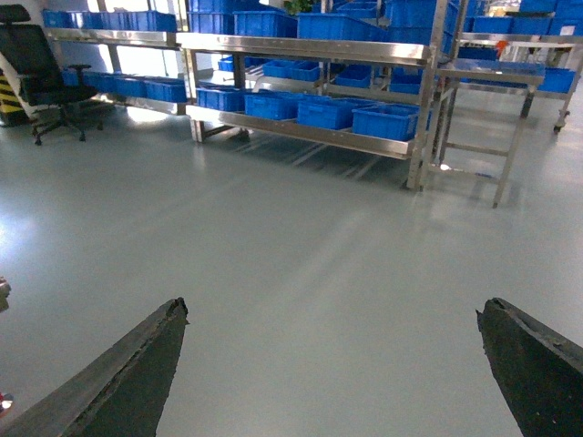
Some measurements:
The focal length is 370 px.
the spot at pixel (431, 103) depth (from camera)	227.3 cm
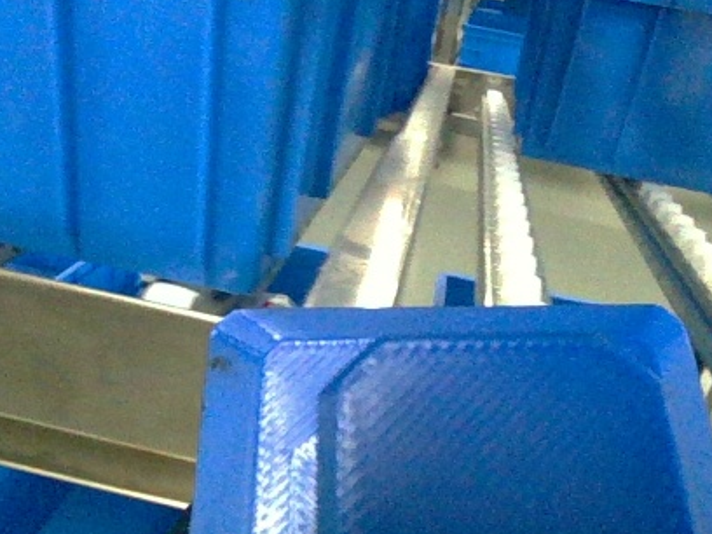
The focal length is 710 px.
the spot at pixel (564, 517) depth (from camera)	6.1 cm
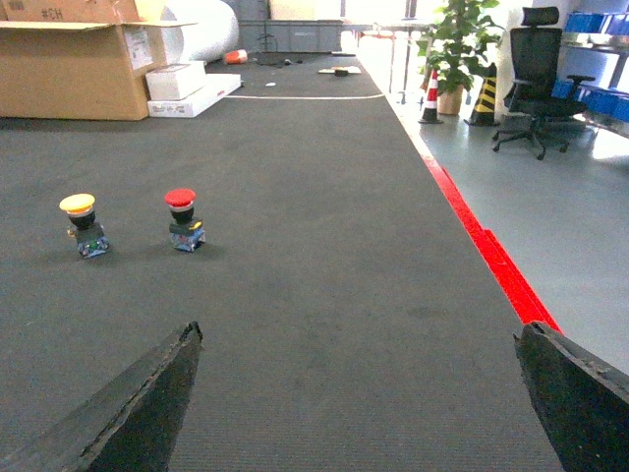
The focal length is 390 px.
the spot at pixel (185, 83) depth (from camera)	119.9 cm
